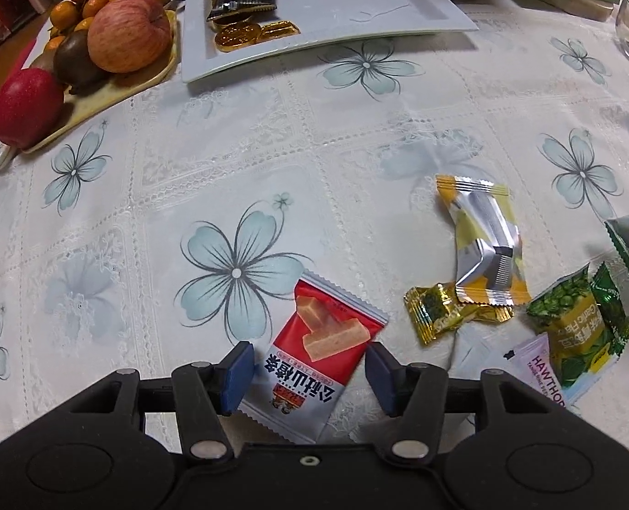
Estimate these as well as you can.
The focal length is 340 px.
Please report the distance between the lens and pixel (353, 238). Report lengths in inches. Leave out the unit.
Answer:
7.3
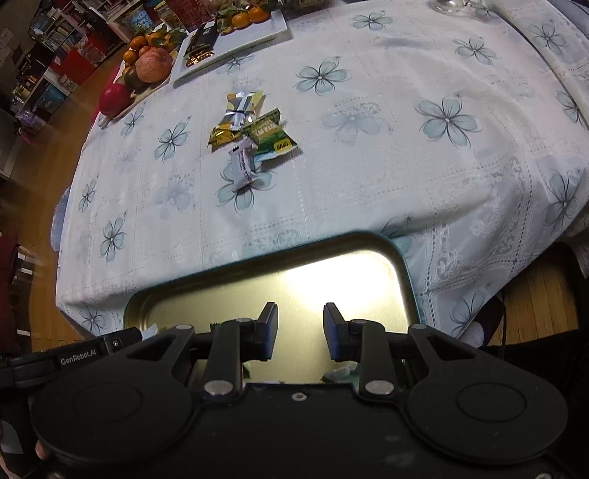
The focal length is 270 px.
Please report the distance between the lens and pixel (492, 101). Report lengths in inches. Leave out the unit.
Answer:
9.5
